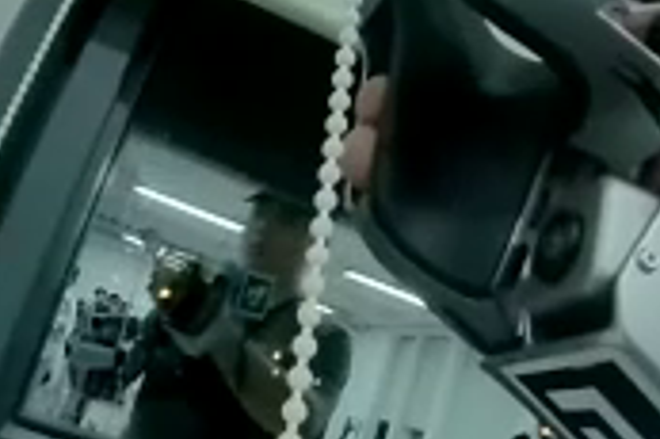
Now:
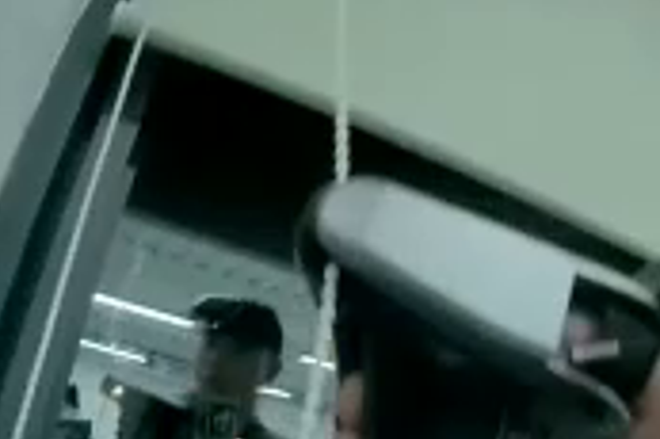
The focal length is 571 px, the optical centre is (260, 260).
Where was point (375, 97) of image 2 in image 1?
out of view
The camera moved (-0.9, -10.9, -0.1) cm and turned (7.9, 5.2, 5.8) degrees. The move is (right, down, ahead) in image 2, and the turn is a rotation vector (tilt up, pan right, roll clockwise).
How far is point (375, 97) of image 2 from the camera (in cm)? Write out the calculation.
In image 1: out of view, so can't triangulate
Depth ≈ 40.5 cm
